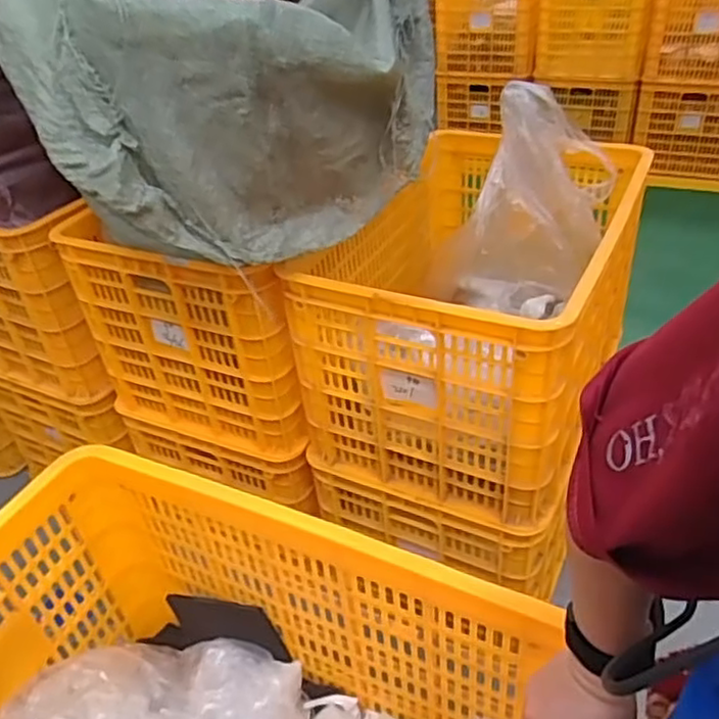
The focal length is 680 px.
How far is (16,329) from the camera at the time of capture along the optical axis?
4.297 ft

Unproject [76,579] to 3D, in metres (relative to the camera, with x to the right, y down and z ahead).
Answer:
(-0.339, 0.263, 0.816)

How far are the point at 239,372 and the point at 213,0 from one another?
55.0 cm

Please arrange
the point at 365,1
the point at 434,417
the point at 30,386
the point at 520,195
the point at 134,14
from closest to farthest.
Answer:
the point at 134,14 → the point at 365,1 → the point at 434,417 → the point at 520,195 → the point at 30,386

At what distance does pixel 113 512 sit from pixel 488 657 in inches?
18.57

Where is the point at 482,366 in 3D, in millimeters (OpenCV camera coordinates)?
(159, 9, 882)

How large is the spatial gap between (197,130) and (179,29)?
4.16 inches

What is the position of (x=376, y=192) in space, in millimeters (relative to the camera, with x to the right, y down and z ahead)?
(24, -233, 953)

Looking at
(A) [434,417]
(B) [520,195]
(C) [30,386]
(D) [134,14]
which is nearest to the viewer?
(D) [134,14]

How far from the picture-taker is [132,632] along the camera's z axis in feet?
3.03

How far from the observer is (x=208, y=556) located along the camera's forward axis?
795 millimetres

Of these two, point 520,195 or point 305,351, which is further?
point 520,195

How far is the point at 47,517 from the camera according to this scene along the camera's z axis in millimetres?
762

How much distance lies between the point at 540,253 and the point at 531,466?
0.48 m

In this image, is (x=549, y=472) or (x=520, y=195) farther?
(x=520, y=195)

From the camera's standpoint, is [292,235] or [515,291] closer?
[292,235]

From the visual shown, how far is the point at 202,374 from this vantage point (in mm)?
1139

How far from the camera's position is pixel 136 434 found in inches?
52.78

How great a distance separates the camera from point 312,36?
2.431 ft

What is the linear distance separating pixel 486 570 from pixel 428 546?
0.10 meters

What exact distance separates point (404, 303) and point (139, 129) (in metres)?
0.37

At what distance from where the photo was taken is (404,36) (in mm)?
908

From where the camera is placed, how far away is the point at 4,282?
3.992 feet
